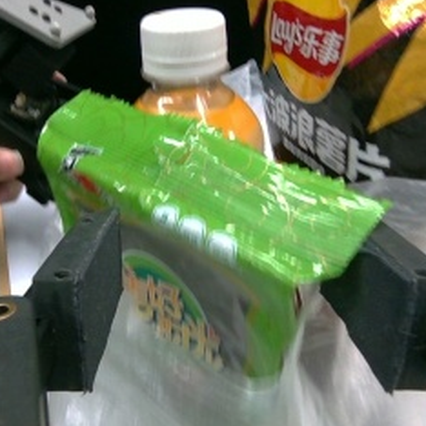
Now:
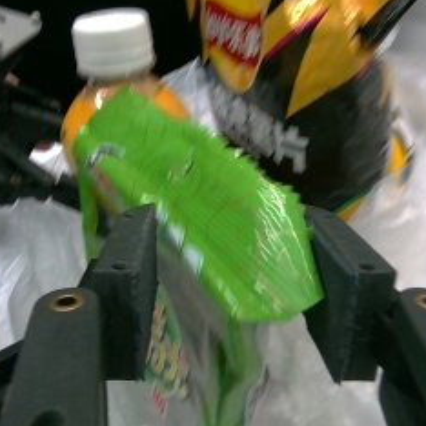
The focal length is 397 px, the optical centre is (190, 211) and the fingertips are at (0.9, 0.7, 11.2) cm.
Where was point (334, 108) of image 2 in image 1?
out of view
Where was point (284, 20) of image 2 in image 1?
[378, 22]
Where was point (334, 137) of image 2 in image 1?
[425, 155]
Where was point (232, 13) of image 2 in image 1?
[308, 15]
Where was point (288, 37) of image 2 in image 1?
[383, 41]
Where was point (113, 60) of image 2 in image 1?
[181, 64]
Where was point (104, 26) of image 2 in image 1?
[174, 27]
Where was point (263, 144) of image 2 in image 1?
[332, 160]
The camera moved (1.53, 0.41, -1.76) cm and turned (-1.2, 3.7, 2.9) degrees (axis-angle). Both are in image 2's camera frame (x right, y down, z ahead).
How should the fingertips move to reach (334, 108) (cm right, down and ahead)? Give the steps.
Same point in image 1: out of view, so can't triangulate
Estimated depth ~ 15.9 cm
Right of the camera = (x - centre x) * depth / focal length = (334 - 190) * 15.9 / 397 = 5.8 cm
Down from the camera = (y - centre y) * depth / focal length = (108 - 211) * 15.9 / 397 = -4.1 cm
From the fingertips = (right, down, depth) - fingertips = (5.8, -4.1, 15.9) - (0.9, 0.7, 11.2) = (4.9, -4.8, 4.7) cm
Is that point where the fingertips would close? no
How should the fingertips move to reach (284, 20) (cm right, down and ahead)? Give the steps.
Same point in image 1: (378, 22)
Lens distortion: small
Without the rotation = (378, 22) rotated by (1.2, -3.7, -2.9) degrees = (340, 8)
Shift in x = 340 - 284 = 56 px
Pixels from centre = 340 - 190 = 150 px
Depth = (focal length * move right - pixels from centre * move ahead) / shift = (397 * 1.53 - 150 * (-1.76)) / 56 = (607.41 - (-264)) / 56 = 871.41 / 56 = 15.6 cm
Right of the camera = (x - centre x) * depth / focal length = (284 - 190) * 15.6 / 397 = 3.7 cm
Down from the camera = (y - centre y) * depth / focal length = (20 - 211) * 15.6 / 397 = -7.5 cm
From the fingertips = (right, down, depth) - fingertips = (3.7, -7.5, 15.6) - (0.9, 0.7, 11.2) = (2.8, -8.2, 4.4) cm
Is that point where the fingertips would close? no
